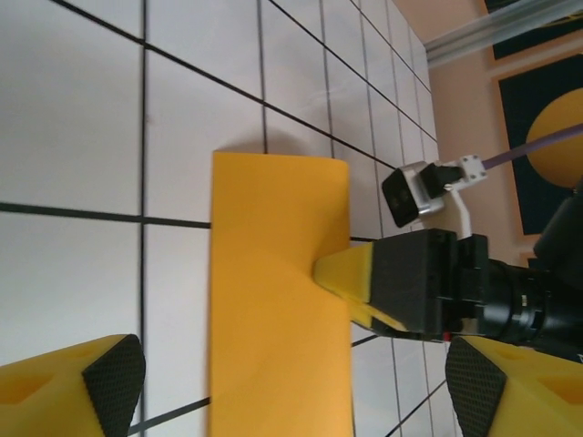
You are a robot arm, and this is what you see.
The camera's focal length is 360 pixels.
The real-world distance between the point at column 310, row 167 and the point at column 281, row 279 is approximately 3.1 inches.
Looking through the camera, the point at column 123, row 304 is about 6.8 inches away.
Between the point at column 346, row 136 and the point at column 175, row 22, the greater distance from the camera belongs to the point at column 346, row 136.
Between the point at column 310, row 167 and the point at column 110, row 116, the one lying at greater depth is the point at column 310, row 167.
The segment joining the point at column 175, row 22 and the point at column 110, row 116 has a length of 3.3 inches.
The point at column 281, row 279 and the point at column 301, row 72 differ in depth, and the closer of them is the point at column 281, row 279.
